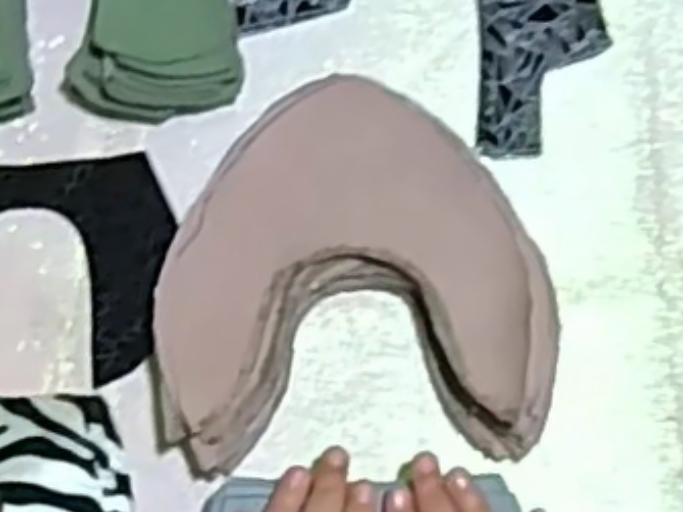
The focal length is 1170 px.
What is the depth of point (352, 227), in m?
0.530
